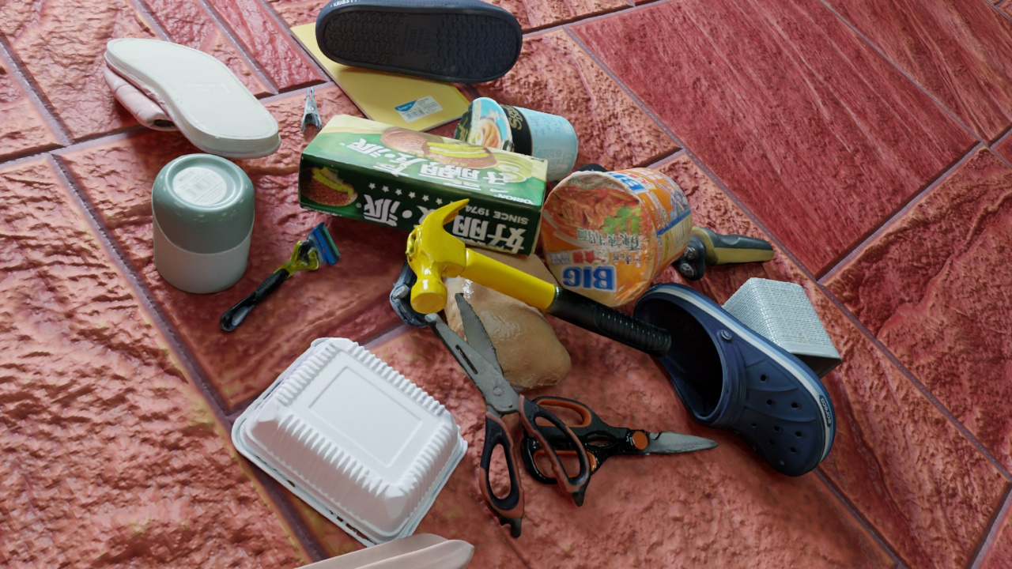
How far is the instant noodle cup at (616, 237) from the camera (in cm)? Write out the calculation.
Opposite edges: (540, 237), (690, 237)
Real size across the line of sight ≈ 16.7 cm
Apparent size = 690 − 540 = 150 px
Focal length ≈ 730 px
Distance from the camera = focal length × real size / apparent size = 730 × 16.7 / 150 = 81.3 cm
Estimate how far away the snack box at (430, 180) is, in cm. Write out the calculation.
Opposite edges: (300, 156), (541, 209)
Real size across the line of sight ≈ 25.3 cm
Apparent size = √((541 − 300)² + (209 − 156)²) = 247 px
Distance from the camera = focal length × real size / apparent size = 730 × 25.3 / 247 = 74.8 cm
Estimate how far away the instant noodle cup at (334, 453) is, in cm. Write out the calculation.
Opposite edges: (275, 380), (435, 499)
Real size across the line of sight ≈ 16.8 cm
Apparent size = √((435 − 275)² + (499 − 380)²) = 199 px
Distance from the camera = focal length × real size / apparent size = 730 × 16.8 / 199 = 61.6 cm
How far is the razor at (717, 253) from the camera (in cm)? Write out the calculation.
Opposite edges: (688, 242), (771, 259)
Real size across the line of sight ≈ 10.8 cm
Apparent size = √((771 − 688)² + (259 − 242)²) = 85 px
Distance from the camera = focal length × real size / apparent size = 730 × 10.8 / 85 = 92.8 cm
